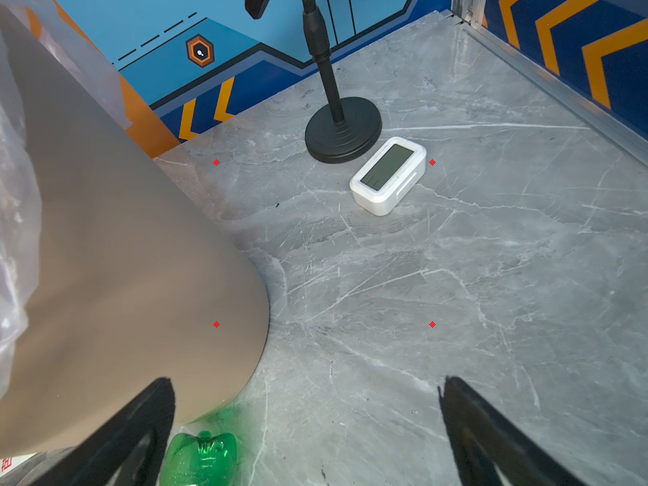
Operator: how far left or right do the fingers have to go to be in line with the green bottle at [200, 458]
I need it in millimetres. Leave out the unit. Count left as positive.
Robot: 87
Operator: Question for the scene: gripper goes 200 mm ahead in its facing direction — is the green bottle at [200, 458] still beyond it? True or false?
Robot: False.
